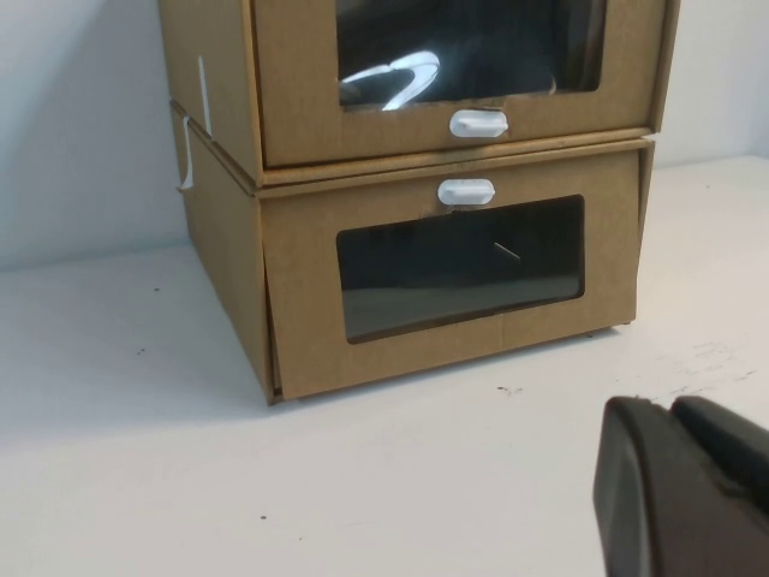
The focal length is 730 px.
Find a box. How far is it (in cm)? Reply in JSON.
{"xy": [327, 321], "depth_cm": 44.9}
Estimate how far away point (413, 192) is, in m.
0.437
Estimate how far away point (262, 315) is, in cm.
44.4
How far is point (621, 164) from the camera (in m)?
0.482
